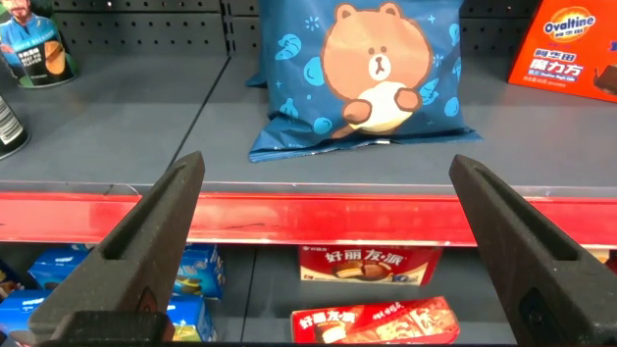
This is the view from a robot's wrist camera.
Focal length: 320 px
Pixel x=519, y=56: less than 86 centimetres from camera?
yep
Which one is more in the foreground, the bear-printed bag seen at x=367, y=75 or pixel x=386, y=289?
the bear-printed bag seen at x=367, y=75
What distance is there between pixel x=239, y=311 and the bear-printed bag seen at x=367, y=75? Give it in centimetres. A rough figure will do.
51 centimetres
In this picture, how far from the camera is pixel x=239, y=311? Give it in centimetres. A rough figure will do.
60 centimetres
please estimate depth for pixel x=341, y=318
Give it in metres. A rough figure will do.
0.49 metres
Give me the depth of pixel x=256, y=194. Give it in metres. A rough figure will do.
0.25 metres
